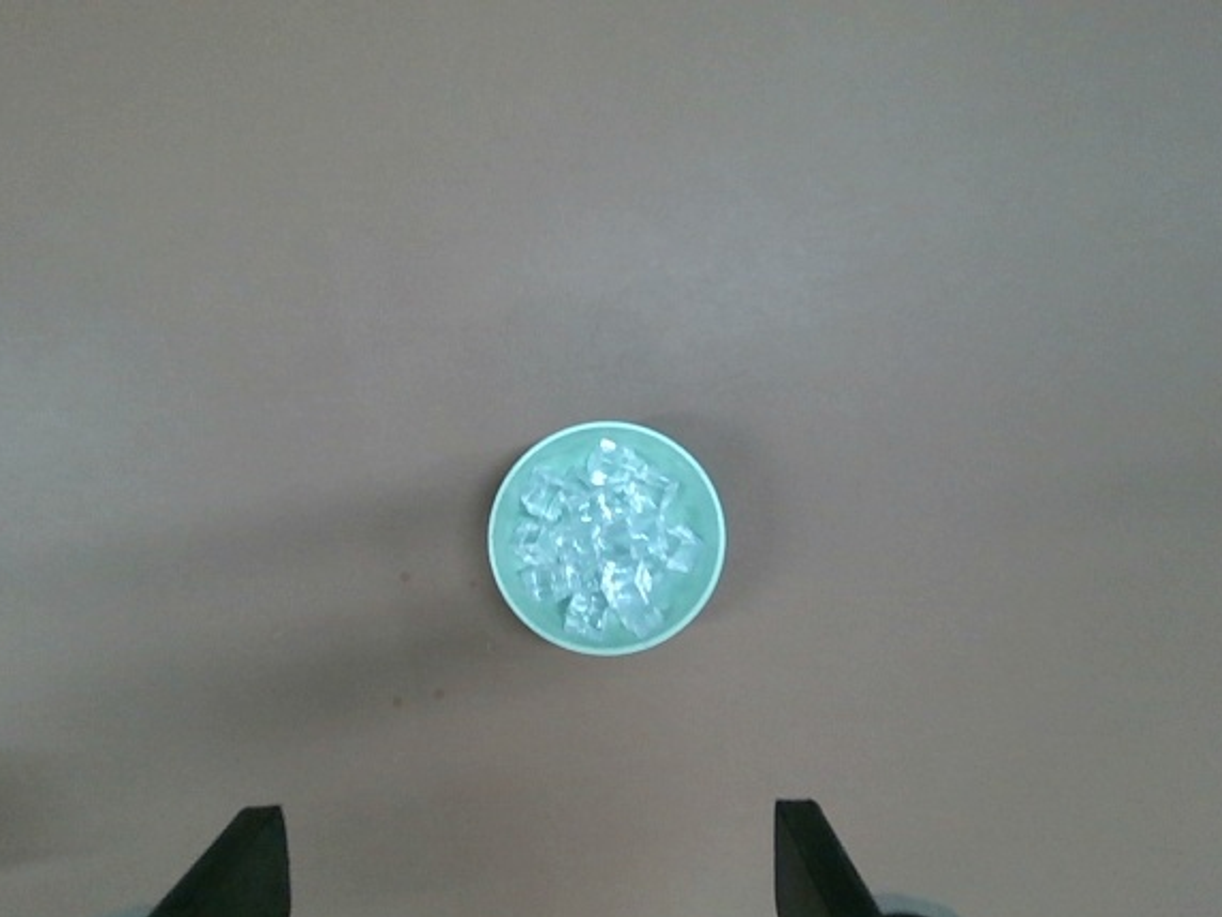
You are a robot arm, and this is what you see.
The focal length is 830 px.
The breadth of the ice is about 10 cm.
